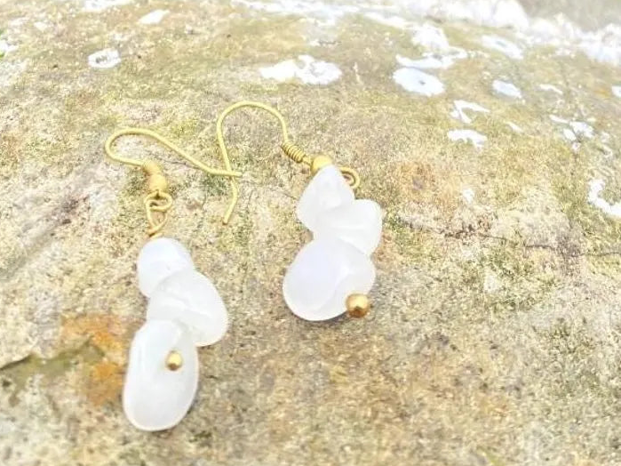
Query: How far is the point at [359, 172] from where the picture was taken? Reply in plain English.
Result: Looks like 7.7 in.
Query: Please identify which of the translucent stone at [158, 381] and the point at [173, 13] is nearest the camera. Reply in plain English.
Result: Going with the translucent stone at [158, 381].
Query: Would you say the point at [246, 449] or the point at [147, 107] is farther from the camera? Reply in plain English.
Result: The point at [147, 107] is the farther one.
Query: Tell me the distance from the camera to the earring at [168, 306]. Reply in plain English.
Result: It's about 6.7 in away.
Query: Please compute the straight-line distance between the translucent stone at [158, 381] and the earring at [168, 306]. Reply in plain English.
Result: About 0.5 in apart.
